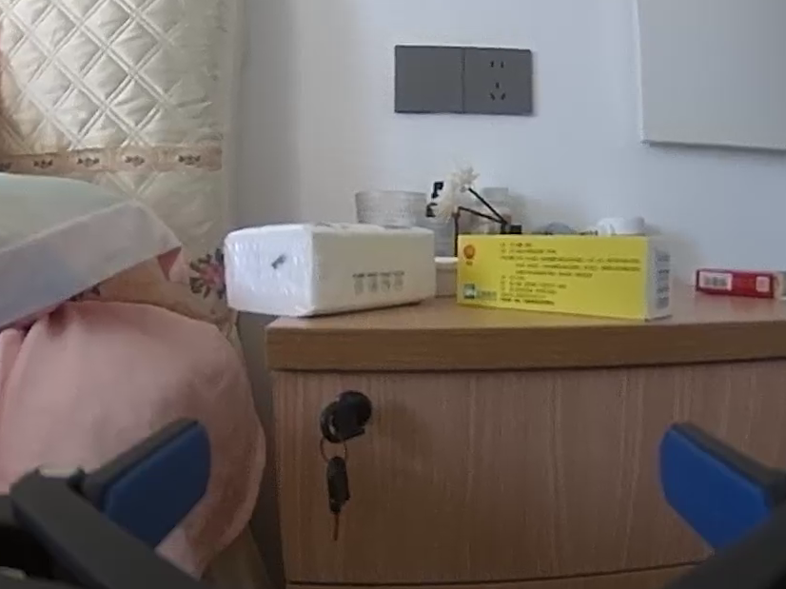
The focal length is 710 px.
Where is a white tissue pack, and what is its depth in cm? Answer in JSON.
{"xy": [329, 268], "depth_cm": 44.5}
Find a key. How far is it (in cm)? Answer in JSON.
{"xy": [338, 468], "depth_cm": 38.6}
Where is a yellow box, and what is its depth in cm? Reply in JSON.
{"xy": [565, 278], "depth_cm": 46.3}
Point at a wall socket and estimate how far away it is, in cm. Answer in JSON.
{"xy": [462, 80], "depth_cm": 85.1}
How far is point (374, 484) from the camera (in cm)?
41.2
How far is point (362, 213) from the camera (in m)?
0.742
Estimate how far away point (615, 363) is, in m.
0.410
